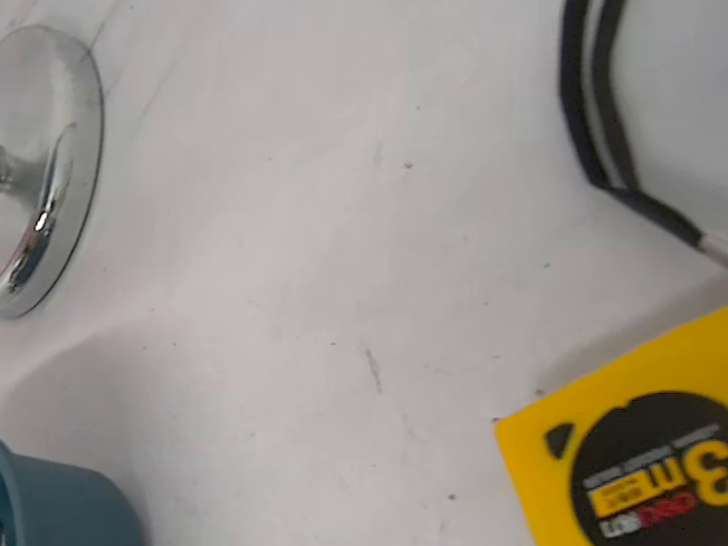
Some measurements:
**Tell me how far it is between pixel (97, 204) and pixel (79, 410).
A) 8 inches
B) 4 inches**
B

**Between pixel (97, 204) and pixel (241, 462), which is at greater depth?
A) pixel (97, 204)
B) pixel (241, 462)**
A

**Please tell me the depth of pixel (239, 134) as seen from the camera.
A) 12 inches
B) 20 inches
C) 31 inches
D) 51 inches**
A

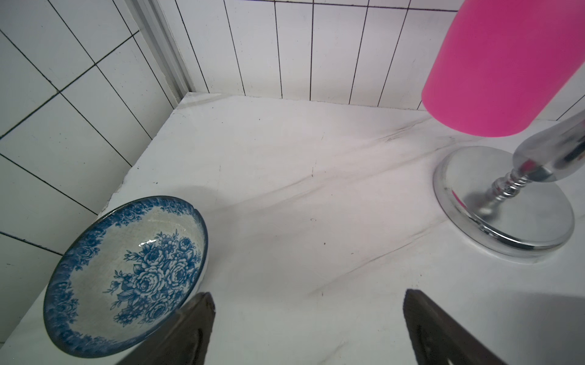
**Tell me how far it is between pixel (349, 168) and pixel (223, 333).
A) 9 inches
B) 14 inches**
A

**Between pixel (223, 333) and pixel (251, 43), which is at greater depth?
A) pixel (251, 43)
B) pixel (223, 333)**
A

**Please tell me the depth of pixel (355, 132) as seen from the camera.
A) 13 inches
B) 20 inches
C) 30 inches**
A

